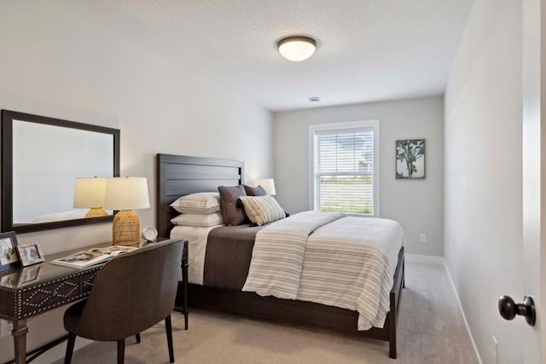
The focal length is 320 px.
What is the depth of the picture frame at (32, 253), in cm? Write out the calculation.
Edge pixels: (18, 257), (42, 251)
Actual span ≈ 14.0 cm
Span in pixels = √((42 − 18)² + (257 − 251)²) = 25 px
Distance = focal length × actual span ÷ span in pixels = 320 × 14.0 ÷ 25 = 179.2 cm
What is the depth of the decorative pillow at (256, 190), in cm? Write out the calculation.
Edge pixels: (245, 190), (265, 191)
Actual span ≈ 25.2 cm
Span in pixels = √((265 − 245)² + (191 − 190)²) = 20 px
Distance = focal length × actual span ÷ span in pixels = 320 × 25.2 ÷ 20 = 403.2 cm
